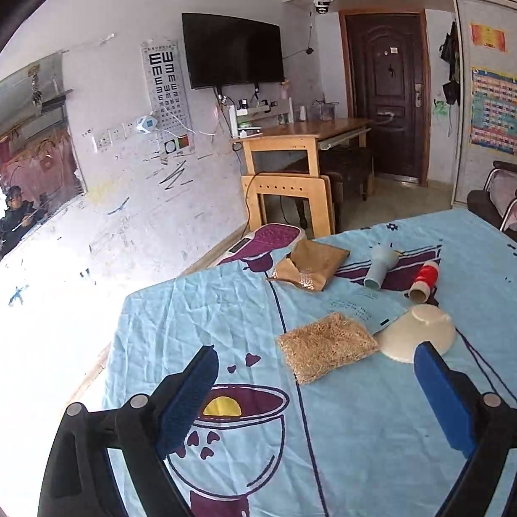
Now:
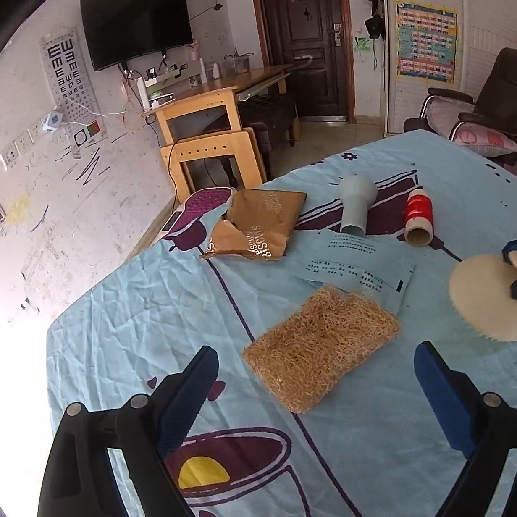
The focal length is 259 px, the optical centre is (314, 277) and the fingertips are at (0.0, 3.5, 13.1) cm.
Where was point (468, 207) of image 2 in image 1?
[475, 279]
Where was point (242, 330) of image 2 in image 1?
[281, 330]
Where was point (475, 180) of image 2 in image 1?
[491, 258]
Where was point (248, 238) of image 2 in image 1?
[300, 274]
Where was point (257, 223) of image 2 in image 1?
[309, 266]
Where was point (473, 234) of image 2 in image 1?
[468, 301]
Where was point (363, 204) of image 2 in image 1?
[383, 267]
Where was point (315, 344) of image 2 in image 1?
[321, 340]
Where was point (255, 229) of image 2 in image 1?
[306, 269]
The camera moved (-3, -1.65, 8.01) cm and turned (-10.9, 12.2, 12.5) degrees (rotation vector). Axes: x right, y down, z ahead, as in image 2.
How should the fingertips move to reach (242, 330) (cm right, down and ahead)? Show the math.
In image 1: (281, 330)
Lens distortion: small
Without the rotation = (281, 330) rotated by (10.9, -12.2, -12.5) degrees = (232, 294)
Disparity in y = 294 − 330 = -36 px
Pixels from centre = 294 − 277 = 17 px
Depth = (focal length × move down − pixels from centre × move ahead) ÷ disparity = (259 × (-1.65) − 17 × 8.01) ÷ (-36) = (-427.35 − 136.17) ÷ (-36) = -563.52 ÷ (-36) = 15.7 cm
Right of the camera ≈ -4.5 cm
Down from the camera ≈ 3.3 cm
Offset = (right, down, depth) − fingertips = (-4.5, 3.3, 15.7) − (0.0, 3.5, 13.1) = (-4.5, -0.2, 2.6) cm
Between the fingers? no
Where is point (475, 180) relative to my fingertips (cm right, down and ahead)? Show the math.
In image 1: (491, 258)
Lens distortion: significant, but it mostly cancels in the depth
Without the rotation = (491, 258) rotated by (10.9, -12.2, -12.5) degrees = (413, 182)
Disparity in x = 413 − 475 = -62 px
Pixels from centre = 413 − 314 = 99 px
Depth = (focal length × move right − pixels from centre × move ahead) ÷ disparity = (259 × (-3) − 99 × 8.01) ÷ (-62) = (-777 − 792.99) ÷ (-62) = -1569.99 ÷ (-62) = 25.3 cm
Right of the camera ≈ 19.6 cm
Down from the camera ≈ -11.8 cm
Offset = (right, down, depth) − fingertips = (19.6, -11.8, 25.3) − (0.0, 3.5, 13.1) = (19.6, -15.3, 12.2) cm
Between the fingers? no
